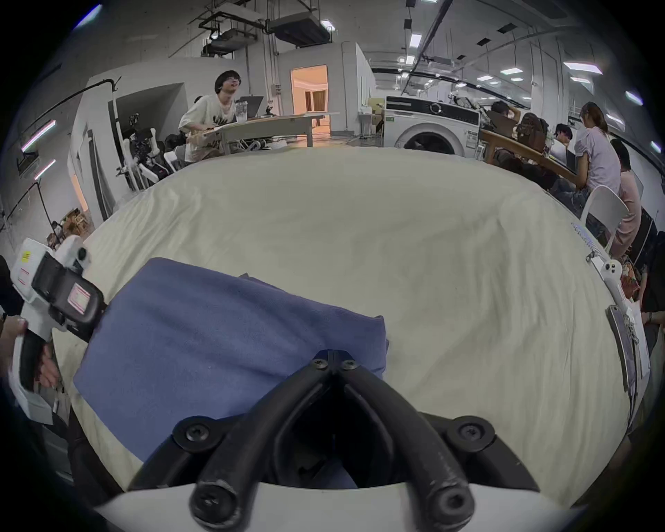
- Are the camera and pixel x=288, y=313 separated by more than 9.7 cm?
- yes
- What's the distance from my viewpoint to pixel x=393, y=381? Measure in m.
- 0.113 m
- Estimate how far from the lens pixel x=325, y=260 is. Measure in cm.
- 20.0 cm
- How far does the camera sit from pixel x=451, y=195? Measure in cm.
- 32.1 cm
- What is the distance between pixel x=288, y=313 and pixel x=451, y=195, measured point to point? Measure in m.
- 0.362 m
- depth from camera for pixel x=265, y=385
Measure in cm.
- 11.5 cm
